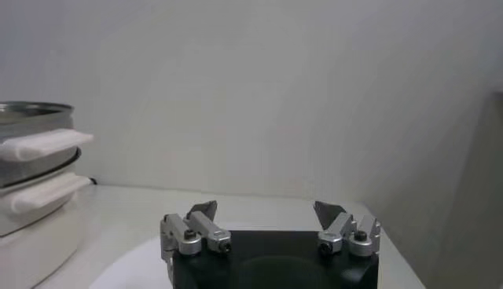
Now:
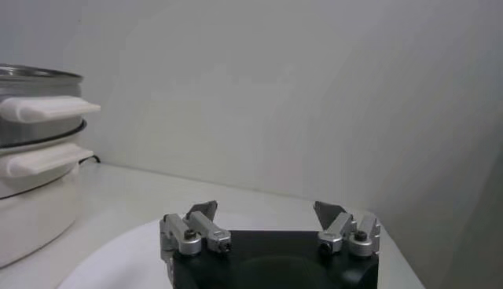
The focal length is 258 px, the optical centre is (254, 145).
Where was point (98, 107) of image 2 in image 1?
[91, 137]
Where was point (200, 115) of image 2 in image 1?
[190, 128]
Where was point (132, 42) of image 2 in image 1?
[116, 65]
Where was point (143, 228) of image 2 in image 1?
[147, 244]
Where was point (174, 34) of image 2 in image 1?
[157, 54]
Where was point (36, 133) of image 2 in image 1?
[35, 168]
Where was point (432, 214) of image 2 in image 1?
[421, 199]
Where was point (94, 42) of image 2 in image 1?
[80, 69]
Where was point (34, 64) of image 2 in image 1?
[23, 96]
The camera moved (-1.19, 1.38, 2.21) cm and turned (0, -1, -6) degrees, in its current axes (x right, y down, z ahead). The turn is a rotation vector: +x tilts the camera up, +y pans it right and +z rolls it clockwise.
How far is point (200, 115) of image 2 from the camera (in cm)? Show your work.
Match in image 1: (190, 128)
Lens distortion: small
Without the rotation = (190, 128) rotated by (0, 1, 6) degrees = (197, 122)
Disparity in y = 122 - 115 = 7 px, too small to triangulate
Depth by eye ≈ 57.8 cm
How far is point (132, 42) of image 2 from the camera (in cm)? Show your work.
Match in image 1: (116, 65)
Lens distortion: small
Without the rotation = (116, 65) rotated by (0, 1, 6) degrees = (131, 52)
Disparity in y = 52 - 42 = 10 px
Pixels from centre = 52 - 145 = -93 px
Depth = (focal length · move down - pixels from centre · move ahead) / disparity = (258 · 1.38 - (-93) · 2.21) / 10 = (356.04 - (-205.53)) / 10 = 561.57 / 10 = 56.2 cm
